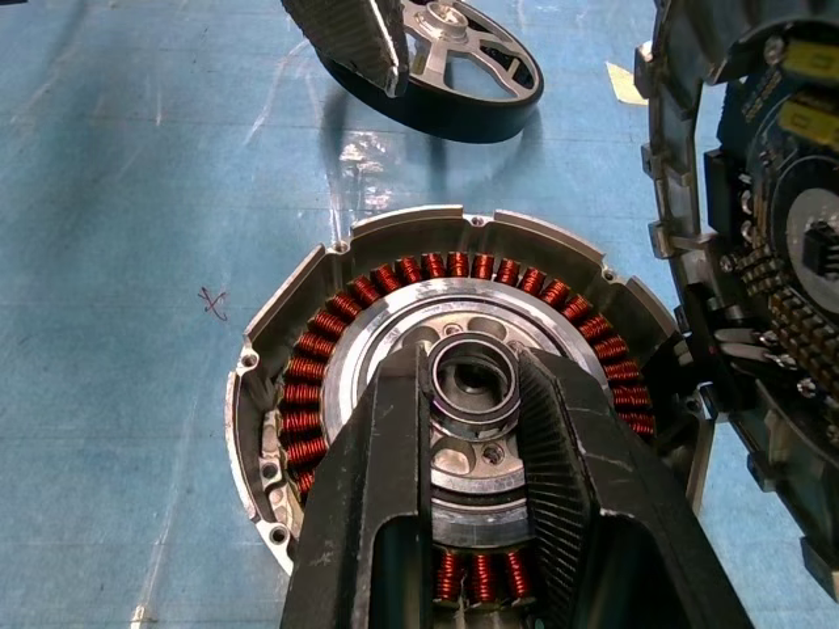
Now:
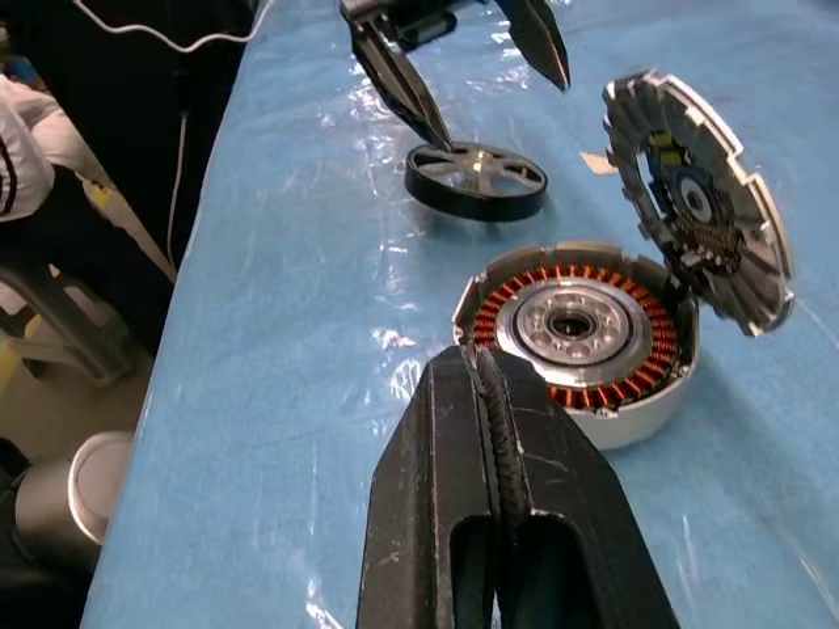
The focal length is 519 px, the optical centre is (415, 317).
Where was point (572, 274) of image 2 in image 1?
[505, 277]
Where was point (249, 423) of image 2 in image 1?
out of view
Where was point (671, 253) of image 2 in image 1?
[699, 309]
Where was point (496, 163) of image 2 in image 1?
[470, 36]
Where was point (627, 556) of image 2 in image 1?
on the gripper
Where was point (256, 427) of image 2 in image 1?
out of view
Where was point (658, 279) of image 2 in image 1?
[652, 331]
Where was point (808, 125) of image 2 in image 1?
out of view
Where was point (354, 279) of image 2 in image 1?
[188, 170]
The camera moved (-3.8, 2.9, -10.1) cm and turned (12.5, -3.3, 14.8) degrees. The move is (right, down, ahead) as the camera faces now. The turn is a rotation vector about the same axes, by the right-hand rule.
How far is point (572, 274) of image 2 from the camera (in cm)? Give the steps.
Same point in image 1: (505, 277)
Lens distortion: small
Corrected for the turn = (505, 277) rotated by (-12.5, 3.3, -14.8) degrees = (537, 364)
Shift in y = 364 - 274 = 90 px
Pixels from centre = 364 - 317 = 47 px
Depth = (focal length * move down - pixels from centre * move ahead) / shift = (519 * 2.9 - 47 * (-10.1)) / 90 = (1505.1 - (-474.7)) / 90 = 1979.8 / 90 = 22.0 cm
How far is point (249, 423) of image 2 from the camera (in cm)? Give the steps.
Same point in image 1: out of view, so can't triangulate
Depth by eye ~ 22.3 cm
